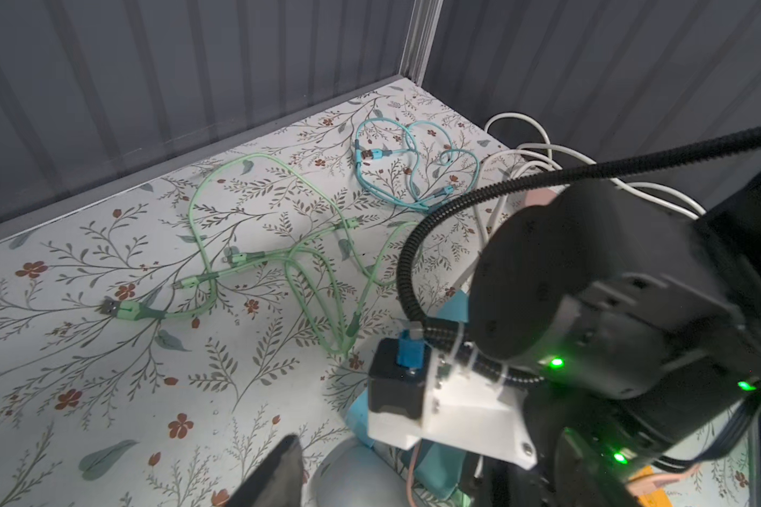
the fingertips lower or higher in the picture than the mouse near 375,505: higher
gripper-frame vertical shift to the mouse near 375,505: down: 7.4in
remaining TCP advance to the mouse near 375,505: 3.6in
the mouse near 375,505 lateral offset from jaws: left: 1.5in
